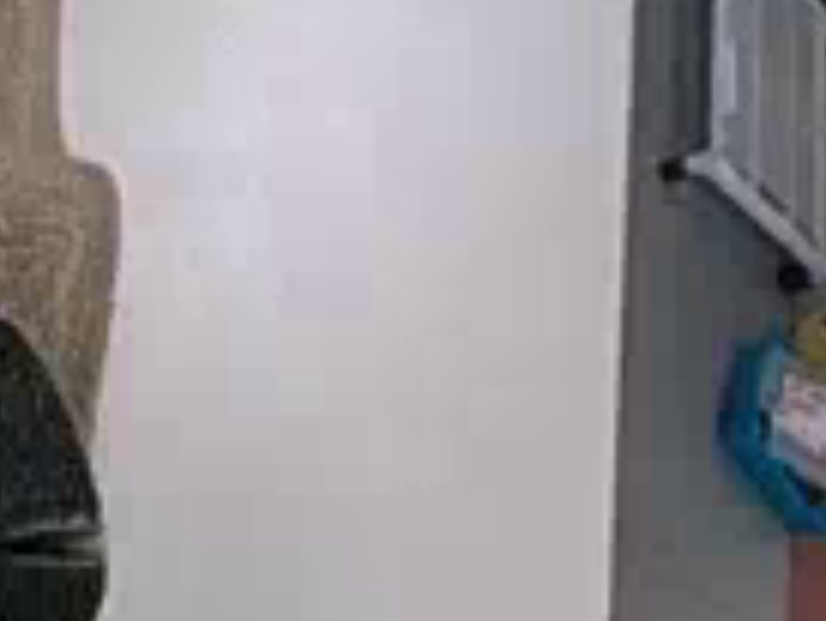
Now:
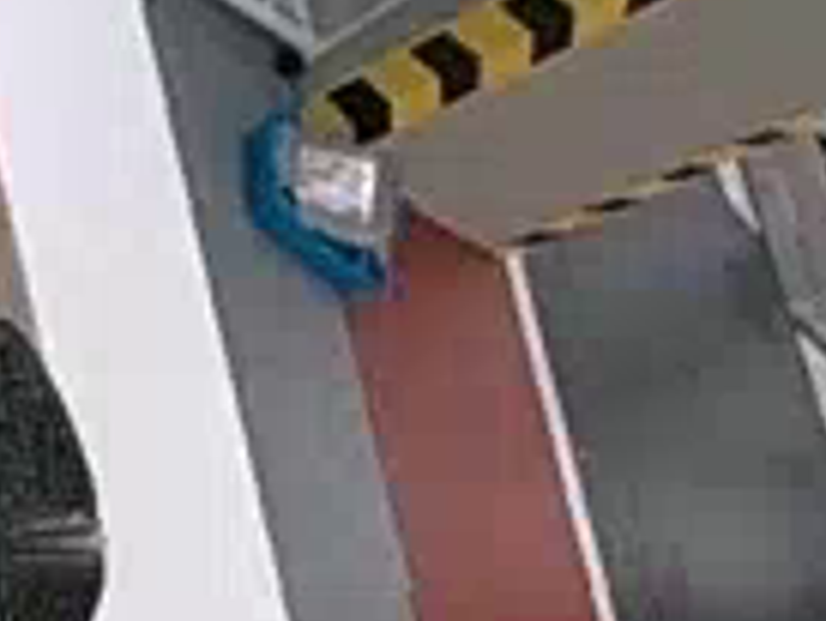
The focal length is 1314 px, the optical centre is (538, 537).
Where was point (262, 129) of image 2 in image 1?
[755, 352]
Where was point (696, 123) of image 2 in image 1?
out of view
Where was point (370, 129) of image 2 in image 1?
out of view
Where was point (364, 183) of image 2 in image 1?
out of view
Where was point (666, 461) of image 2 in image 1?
out of view
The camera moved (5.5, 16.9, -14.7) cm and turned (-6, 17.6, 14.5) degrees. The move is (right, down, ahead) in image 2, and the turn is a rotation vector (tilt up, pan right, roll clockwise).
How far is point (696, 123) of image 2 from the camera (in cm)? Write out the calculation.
Match in image 1: out of view, so can't triangulate
Depth by eye: about 268.3 cm
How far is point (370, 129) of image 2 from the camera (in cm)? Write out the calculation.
Match in image 1: out of view, so can't triangulate
Depth by eye: about 241.4 cm
